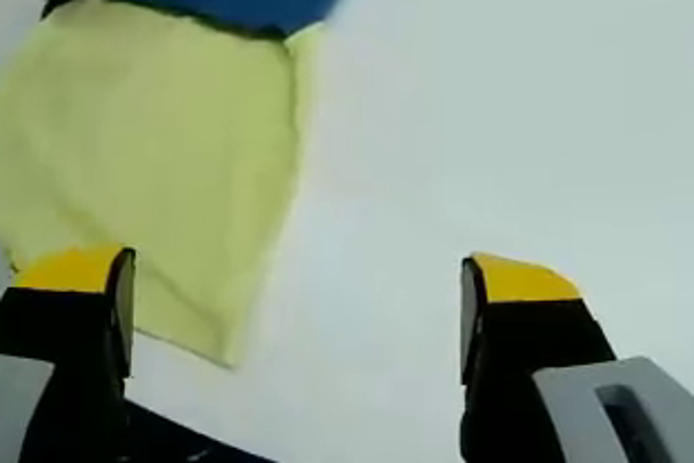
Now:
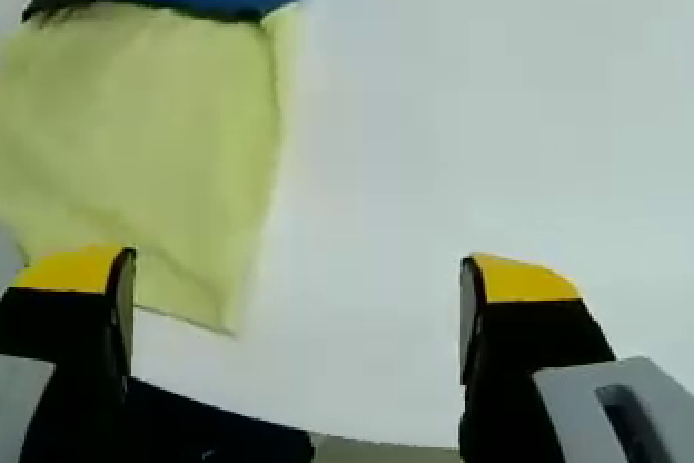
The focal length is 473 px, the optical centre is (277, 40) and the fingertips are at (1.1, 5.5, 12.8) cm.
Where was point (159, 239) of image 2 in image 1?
[163, 263]
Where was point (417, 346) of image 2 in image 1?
[419, 388]
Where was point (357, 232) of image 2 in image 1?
[365, 267]
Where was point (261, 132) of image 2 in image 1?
[277, 157]
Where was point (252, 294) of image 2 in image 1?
[256, 327]
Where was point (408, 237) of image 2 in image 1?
[416, 273]
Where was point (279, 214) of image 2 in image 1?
[289, 244]
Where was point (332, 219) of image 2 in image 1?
[341, 252]
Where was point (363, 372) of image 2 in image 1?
[364, 412]
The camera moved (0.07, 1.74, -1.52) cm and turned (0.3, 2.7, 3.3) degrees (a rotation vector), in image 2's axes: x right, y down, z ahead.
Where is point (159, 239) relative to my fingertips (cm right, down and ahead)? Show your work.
Same point in image 1: (163, 263)
Lens distortion: too large to triangulate
Estimated depth ≈ 29.0 cm
Right of the camera ≈ -8.0 cm
Down from the camera ≈ 13.3 cm
Offset = (right, down, depth) - fingertips = (-8.0, 13.3, 29.0) - (1.1, 5.5, 12.8) = (-9.1, 7.8, 16.2) cm
Would closing now pinch that exact spot? no
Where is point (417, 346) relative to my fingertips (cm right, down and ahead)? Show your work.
Same point in image 1: (419, 388)
Lens distortion: too large to triangulate
Estimated depth ≈ 20.3 cm
Right of the camera ≈ 7.3 cm
Down from the camera ≈ 16.1 cm
Offset = (right, down, depth) - fingertips = (7.3, 16.1, 20.3) - (1.1, 5.5, 12.8) = (6.2, 10.6, 7.5) cm
Would closing now pinch that exact spot? no
